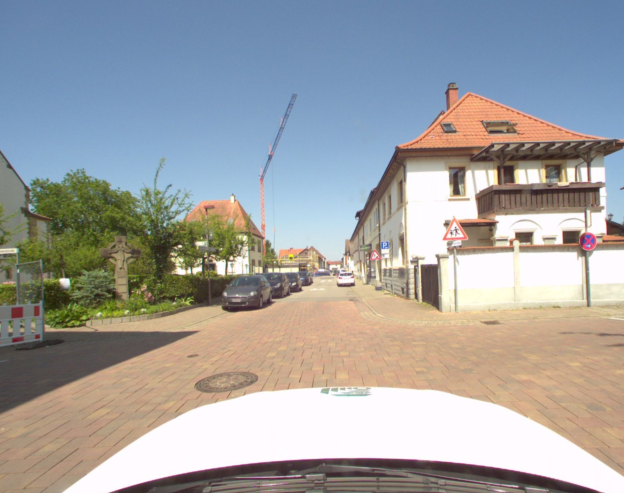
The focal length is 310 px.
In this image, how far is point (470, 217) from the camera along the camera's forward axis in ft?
45.2

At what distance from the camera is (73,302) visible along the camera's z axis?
12525mm

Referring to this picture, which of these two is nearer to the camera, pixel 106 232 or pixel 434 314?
pixel 434 314

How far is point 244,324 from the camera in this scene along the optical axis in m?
9.56

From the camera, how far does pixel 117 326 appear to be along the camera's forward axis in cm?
1038

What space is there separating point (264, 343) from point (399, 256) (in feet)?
36.7

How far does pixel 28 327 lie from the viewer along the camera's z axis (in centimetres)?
1067

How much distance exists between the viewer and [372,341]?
247 inches

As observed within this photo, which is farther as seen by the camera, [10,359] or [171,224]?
[171,224]

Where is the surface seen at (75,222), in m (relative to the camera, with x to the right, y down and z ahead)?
(-37.54, -3.52, 54.33)

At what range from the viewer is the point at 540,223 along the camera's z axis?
12.0 metres

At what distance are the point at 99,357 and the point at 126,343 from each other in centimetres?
139

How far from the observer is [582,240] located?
9228 mm

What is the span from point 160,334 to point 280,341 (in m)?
4.34

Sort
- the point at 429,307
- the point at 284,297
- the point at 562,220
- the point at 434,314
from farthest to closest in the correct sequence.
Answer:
1. the point at 284,297
2. the point at 562,220
3. the point at 429,307
4. the point at 434,314

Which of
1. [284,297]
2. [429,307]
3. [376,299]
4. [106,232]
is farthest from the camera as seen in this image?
[106,232]

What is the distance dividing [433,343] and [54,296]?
12981 millimetres

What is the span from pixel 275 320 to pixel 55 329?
6724 millimetres

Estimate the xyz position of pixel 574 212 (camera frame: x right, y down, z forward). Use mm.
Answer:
(10842, -1399, 11891)

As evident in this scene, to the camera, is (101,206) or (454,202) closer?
(454,202)

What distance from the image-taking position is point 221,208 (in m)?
53.6

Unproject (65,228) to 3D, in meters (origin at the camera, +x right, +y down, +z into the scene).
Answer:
(-40.80, -2.71, 56.86)

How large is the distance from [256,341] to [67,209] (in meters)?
60.2
